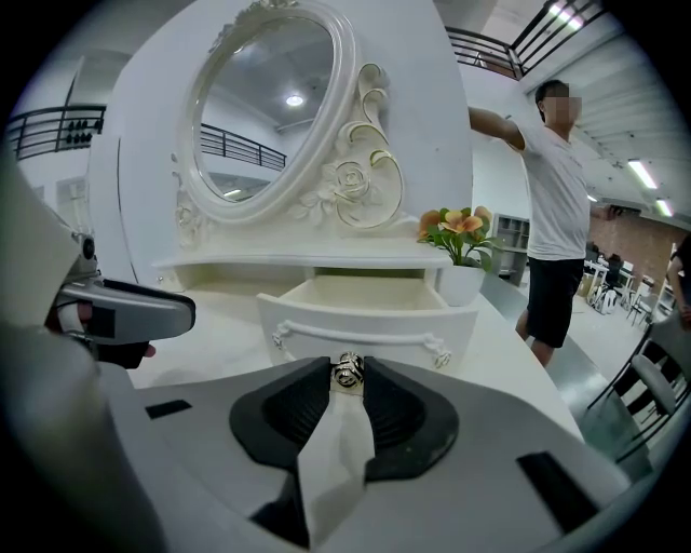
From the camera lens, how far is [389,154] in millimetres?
218

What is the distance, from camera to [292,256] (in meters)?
0.191

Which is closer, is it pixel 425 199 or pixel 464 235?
pixel 464 235

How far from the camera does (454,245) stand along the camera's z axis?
19.8 cm

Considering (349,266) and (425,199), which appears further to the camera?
(425,199)

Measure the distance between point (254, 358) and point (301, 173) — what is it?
280 mm

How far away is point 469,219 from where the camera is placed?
18.3 centimetres

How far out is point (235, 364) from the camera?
0.484ft

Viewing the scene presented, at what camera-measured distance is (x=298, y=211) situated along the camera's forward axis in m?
0.276

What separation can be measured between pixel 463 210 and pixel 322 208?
222mm

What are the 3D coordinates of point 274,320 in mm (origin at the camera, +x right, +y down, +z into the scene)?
(-61, 35, 128)

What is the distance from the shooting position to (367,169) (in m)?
0.230

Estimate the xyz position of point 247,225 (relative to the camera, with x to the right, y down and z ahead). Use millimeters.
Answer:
(-207, -110, 298)

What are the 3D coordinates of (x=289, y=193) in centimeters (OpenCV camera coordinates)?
(-10.3, -14.9, 26.0)

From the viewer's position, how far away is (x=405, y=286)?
19.7cm

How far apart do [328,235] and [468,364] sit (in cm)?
27.1

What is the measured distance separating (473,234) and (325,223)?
229 millimetres

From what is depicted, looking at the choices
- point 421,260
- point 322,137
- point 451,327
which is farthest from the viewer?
point 322,137

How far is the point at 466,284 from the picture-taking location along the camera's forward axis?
0.673ft

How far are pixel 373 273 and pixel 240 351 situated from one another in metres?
0.189

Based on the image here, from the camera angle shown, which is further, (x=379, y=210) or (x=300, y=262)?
(x=379, y=210)

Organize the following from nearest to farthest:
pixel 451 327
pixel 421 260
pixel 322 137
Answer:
1. pixel 451 327
2. pixel 421 260
3. pixel 322 137

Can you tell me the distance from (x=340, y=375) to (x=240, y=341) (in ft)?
0.513
